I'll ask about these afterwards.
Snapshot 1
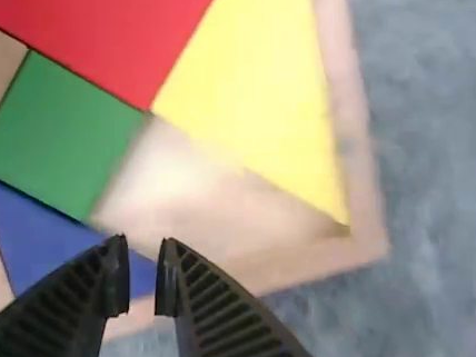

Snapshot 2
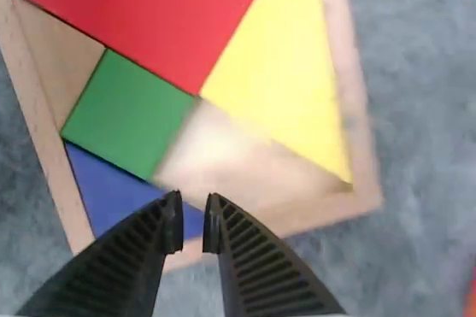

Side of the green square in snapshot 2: left.
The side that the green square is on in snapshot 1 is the left.
